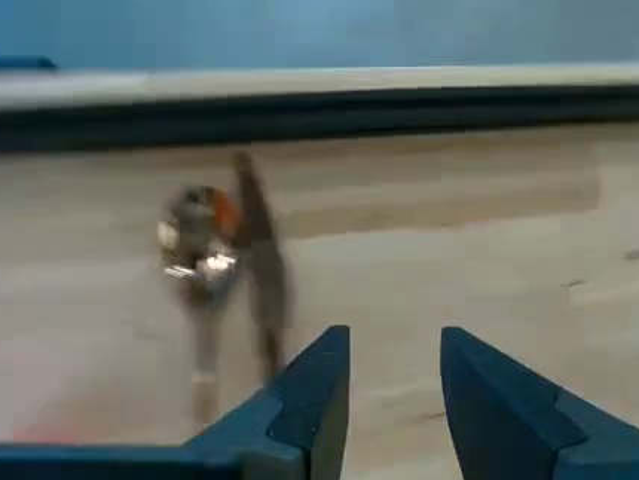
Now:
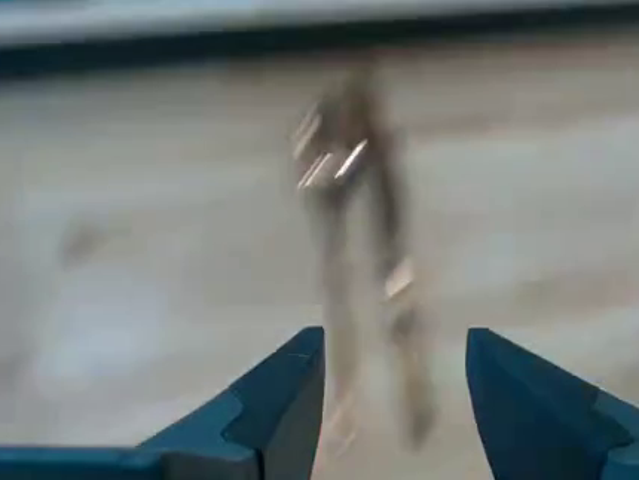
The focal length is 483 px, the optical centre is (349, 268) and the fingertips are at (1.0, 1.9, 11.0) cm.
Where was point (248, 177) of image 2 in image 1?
[116, 274]
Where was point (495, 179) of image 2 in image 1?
[393, 275]
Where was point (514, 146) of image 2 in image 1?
[415, 241]
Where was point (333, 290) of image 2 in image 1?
[204, 406]
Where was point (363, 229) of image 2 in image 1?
[242, 329]
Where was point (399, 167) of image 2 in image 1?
[283, 260]
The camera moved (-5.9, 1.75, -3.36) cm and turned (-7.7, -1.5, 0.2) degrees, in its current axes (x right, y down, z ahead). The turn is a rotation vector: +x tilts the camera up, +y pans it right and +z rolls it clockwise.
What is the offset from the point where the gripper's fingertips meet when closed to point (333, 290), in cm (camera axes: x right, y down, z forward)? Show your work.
Same point in image 1: (204, 406)
Lens distortion: small
Corrected for the turn = (204, 406) rotated by (7.7, 1.5, -0.2) degrees = (222, 338)
Shift in x = 222 - 333 = -111 px
Pixels from centre = 222 - 349 = -127 px
Depth = (focal length * move right - pixels from centre * move ahead) / shift = (483 * (-5.9) - (-127) * (-3.36)) / (-111) = (-2849.7 - 426.72) / (-111) = -3276.42 / (-111) = 29.5 cm
Right of the camera = (x - centre x) * depth / focal length = (333 - 349) * 29.5 / 483 = -1.0 cm
Down from the camera = (y - centre y) * depth / focal length = (290 - 268) * 29.5 / 483 = 1.3 cm
Offset = (right, down, depth) - fingertips = (-1.0, 1.3, 29.5) - (1.0, 1.9, 11.0) = (-2.0, -0.6, 18.5) cm
Between the fingers? no
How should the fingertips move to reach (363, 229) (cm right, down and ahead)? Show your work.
Same point in image 1: (242, 329)
Lens distortion: small
Corrected for the turn = (242, 329) rotated by (7.7, 1.5, -0.2) degrees = (256, 264)
Shift in x = 256 - 363 = -107 px
Pixels from centre = 256 - 349 = -93 px
Depth = (focal length * move right - pixels from centre * move ahead) / shift = (483 * (-5.9) - (-93) * (-3.36)) / (-107) = (-2849.7 - 312.48) / (-107) = -3162.18 / (-107) = 29.6 cm
Right of the camera = (x - centre x) * depth / focal length = (363 - 349) * 29.6 / 483 = 0.9 cm
Down from the camera = (y - centre y) * depth / focal length = (229 - 268) * 29.6 / 483 = -2.4 cm
Offset = (right, down, depth) - fingertips = (0.9, -2.4, 29.6) - (1.0, 1.9, 11.0) = (-0.1, -4.3, 18.6) cm
Between the fingers? no
